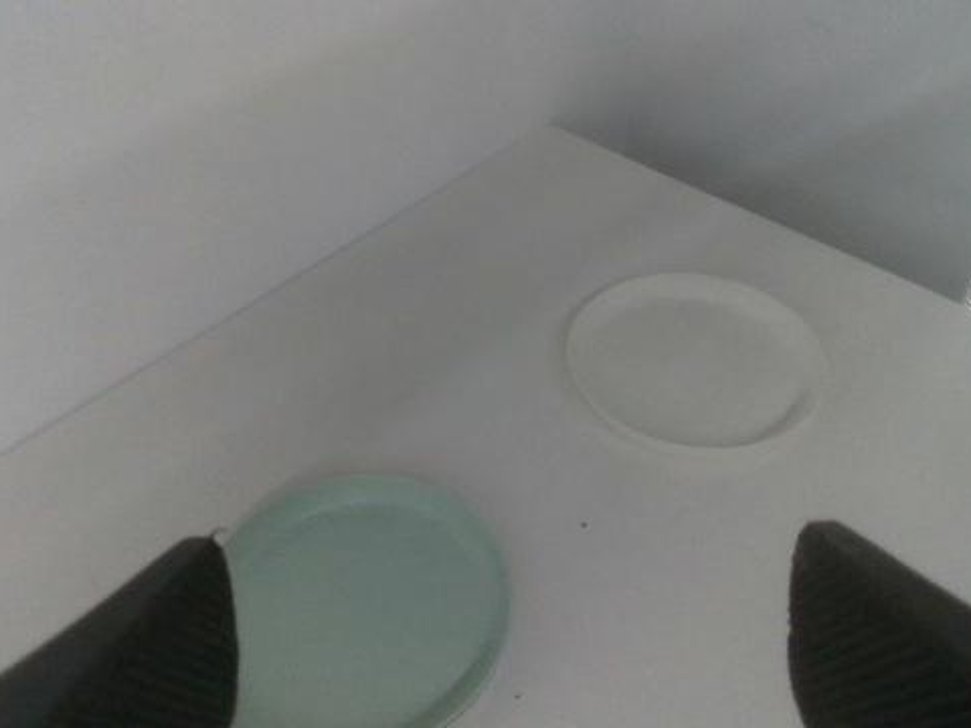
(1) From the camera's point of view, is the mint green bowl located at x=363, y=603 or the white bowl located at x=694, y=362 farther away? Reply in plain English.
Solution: Ranking the white bowl located at x=694, y=362 and the mint green bowl located at x=363, y=603 by depth, the farther comes out as the white bowl.
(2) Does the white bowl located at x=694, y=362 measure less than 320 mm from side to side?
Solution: Yep.
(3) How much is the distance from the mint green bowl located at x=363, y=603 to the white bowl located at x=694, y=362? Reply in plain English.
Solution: The direct distance between the mint green bowl located at x=363, y=603 and the white bowl located at x=694, y=362 works out to 0.304 m.
